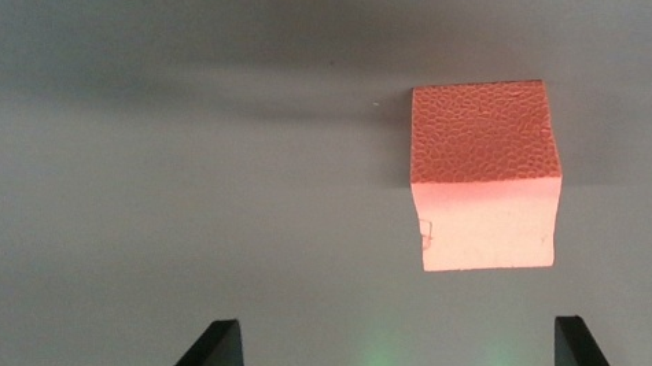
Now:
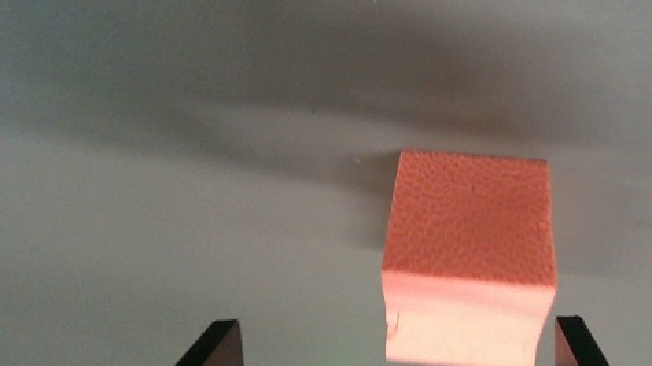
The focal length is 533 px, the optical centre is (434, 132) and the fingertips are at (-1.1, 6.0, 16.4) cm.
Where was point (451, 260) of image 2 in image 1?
[469, 168]
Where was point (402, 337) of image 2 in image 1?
[437, 247]
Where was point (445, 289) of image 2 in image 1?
[467, 193]
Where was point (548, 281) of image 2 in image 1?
[554, 173]
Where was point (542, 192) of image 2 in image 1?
[541, 105]
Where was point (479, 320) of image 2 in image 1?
[500, 218]
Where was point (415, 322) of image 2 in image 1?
[445, 231]
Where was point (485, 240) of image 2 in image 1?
[496, 149]
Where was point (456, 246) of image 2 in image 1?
[472, 156]
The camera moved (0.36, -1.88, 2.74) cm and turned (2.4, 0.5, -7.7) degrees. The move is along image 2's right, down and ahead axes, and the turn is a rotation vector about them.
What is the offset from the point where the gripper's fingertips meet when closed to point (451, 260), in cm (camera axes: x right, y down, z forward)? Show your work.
Match in image 1: (469, 168)
Lens distortion: small
Corrected for the turn = (469, 168) rotated by (-2.4, -0.5, 7.7) degrees = (458, 194)
Parallax in y = 194 - 260 = -66 px
Pixels from centre = 194 - 132 = 62 px
Depth = (focal length * move down - pixels from centre * move ahead) / parallax = (533 * (-1.88) - 62 * 2.74) / (-66) = (-1002.04 - 169.88) / (-66) = -1171.92 / (-66) = 17.8 cm
Right of the camera = (x - centre x) * depth / focal length = (451 - 434) * 17.8 / 533 = 0.6 cm
Down from the camera = (y - centre y) * depth / focal length = (260 - 132) * 17.8 / 533 = 4.3 cm
From the fingertips = (right, down, depth) - fingertips = (0.6, 4.3, 17.8) - (-1.1, 6.0, 16.4) = (1.7, -1.7, 1.4) cm
Between the fingers? maybe
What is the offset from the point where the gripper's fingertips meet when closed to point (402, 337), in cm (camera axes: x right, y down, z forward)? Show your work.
Match in image 1: (437, 247)
Lens distortion: small
Corrected for the turn = (437, 247) rotated by (-2.4, -0.5, 7.7) degrees = (415, 270)
Parallax in y = 270 - 337 = -67 px
Pixels from centre = 270 - 132 = 138 px
Depth = (focal length * move down - pixels from centre * move ahead) / parallax = (533 * (-1.88) - 138 * 2.74) / (-67) = (-1002.04 - 378.12) / (-67) = -1380.16 / (-67) = 20.6 cm
Right of the camera = (x - centre x) * depth / focal length = (402 - 434) * 20.6 / 533 = -1.2 cm
Down from the camera = (y - centre y) * depth / focal length = (337 - 132) * 20.6 / 533 = 7.9 cm
From the fingertips = (right, down, depth) - fingertips = (-1.2, 7.9, 20.6) - (-1.1, 6.0, 16.4) = (-0.1, 1.9, 4.2) cm
Between the fingers? no
